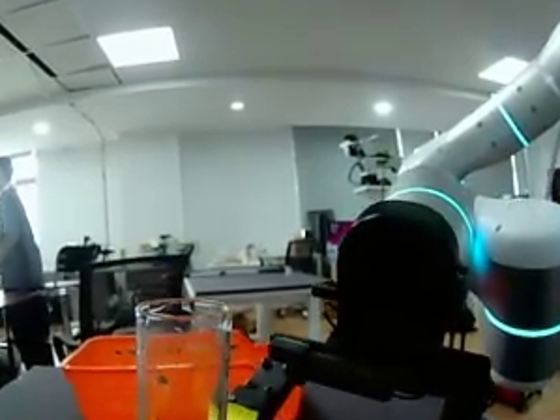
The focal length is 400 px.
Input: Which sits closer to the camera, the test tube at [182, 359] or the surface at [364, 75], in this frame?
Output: The test tube at [182, 359]
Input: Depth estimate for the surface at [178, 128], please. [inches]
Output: 201 inches
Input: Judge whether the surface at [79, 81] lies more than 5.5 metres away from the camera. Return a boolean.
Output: False
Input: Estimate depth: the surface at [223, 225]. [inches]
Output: 201 inches
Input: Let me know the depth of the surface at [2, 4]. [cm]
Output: 187 centimetres
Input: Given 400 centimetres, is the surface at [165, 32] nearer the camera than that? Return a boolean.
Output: True
